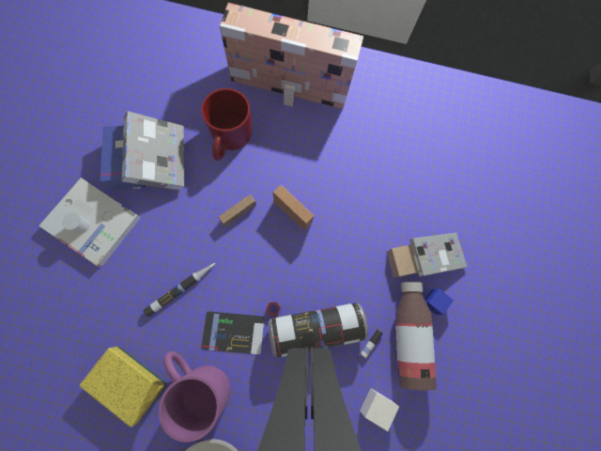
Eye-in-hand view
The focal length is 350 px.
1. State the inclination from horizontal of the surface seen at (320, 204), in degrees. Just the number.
0
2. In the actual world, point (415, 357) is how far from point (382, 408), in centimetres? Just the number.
8.1
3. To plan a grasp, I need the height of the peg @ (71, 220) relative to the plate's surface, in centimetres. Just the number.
2.6
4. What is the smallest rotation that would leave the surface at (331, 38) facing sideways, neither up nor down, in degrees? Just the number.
90
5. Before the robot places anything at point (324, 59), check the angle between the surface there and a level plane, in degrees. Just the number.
90
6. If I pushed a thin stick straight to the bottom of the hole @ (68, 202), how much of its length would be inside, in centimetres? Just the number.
0.3
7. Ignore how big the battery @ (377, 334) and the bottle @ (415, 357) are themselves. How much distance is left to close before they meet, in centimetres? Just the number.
1.9
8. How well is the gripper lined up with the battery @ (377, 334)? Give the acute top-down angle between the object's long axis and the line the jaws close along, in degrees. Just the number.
52
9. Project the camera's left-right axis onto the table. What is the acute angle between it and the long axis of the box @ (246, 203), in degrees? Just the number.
38
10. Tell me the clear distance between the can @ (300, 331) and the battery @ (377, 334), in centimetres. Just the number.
1.5
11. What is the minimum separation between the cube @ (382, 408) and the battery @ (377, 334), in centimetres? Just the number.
4.2
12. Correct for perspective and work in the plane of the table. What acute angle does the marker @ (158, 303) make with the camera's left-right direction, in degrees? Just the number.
38
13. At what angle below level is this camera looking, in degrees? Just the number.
76
